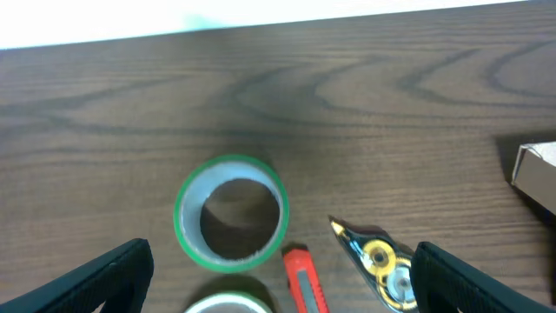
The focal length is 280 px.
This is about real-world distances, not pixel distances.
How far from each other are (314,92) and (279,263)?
0.16m

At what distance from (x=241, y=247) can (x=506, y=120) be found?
0.899 ft

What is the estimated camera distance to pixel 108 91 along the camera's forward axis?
26.4 centimetres

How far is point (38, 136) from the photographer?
0.25 meters

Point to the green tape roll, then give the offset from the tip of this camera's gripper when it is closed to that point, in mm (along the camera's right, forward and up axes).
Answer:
(231, 213), offset (-40, 142, -15)

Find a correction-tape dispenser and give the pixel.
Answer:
[381,266]

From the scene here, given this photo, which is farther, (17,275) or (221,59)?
(221,59)

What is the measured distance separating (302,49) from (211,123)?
12.1 centimetres

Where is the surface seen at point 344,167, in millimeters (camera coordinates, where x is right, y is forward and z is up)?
(57, 249, -10)

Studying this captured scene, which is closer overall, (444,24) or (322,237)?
(322,237)

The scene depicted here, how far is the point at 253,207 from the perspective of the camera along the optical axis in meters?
0.24

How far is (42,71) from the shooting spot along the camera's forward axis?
271 mm

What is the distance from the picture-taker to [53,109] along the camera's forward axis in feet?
0.84

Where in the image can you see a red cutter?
(302, 278)

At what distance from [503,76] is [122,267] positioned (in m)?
0.36

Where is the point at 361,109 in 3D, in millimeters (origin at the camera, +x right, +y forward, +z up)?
(78, 268, 44)

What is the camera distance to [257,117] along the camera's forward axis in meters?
0.26

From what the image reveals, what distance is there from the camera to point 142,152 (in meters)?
0.25

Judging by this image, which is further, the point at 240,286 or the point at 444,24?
the point at 444,24

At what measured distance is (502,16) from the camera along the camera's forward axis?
0.31 meters
